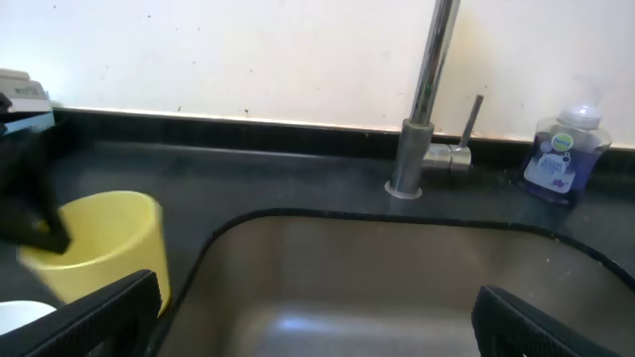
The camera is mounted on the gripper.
Q: To push the faucet away from the yellow cup at pixel (111, 219), which side of the faucet does my hand go on, left or right, from the camera's view?
A: left
Q: To bring the white cup at pixel (21, 312) toward the soap bottle at pixel (571, 142), should the gripper drag it rightward in the image?
A: yes
Q: If someone pokes the left side of the soap bottle at pixel (571, 142) from the camera's perspective, does it slide farther or closer with respect to the faucet?
A: farther
Q: A horizontal line sweeps up the photo from the bottom edge. Which of the yellow cup at pixel (111, 219) or the soap bottle at pixel (571, 142) does it touch first?
A: the yellow cup
Q: Suppose a depth sensor read the soap bottle at pixel (571, 142) as exactly as far away as the yellow cup at pixel (111, 219), and the reading for the yellow cup at pixel (111, 219) was accurate. Was the reading for the soap bottle at pixel (571, 142) too low or too high?
A: too low
Q: To push the yellow cup at pixel (111, 219) off the nearer of the photo's left and right edges, which side of it do I poke, left or right?
A: right
